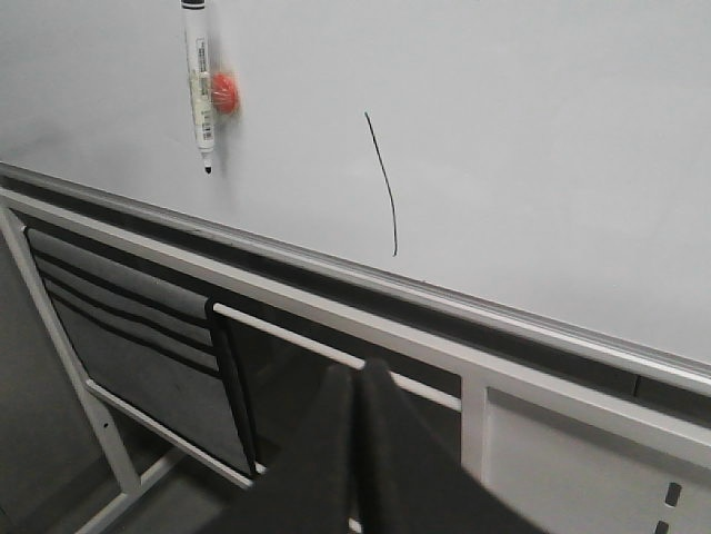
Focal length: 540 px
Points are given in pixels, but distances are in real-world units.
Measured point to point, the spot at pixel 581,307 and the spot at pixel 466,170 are 11.0 cm apart.
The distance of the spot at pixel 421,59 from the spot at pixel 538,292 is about 16.1 cm.
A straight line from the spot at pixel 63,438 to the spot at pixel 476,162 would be 112.5 cm long.
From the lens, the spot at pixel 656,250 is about 29.7 cm away.
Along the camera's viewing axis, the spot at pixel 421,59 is 32.0 cm out.
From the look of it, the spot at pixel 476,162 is 33.0 cm from the camera.
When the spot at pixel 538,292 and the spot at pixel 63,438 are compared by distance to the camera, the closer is the spot at pixel 538,292.
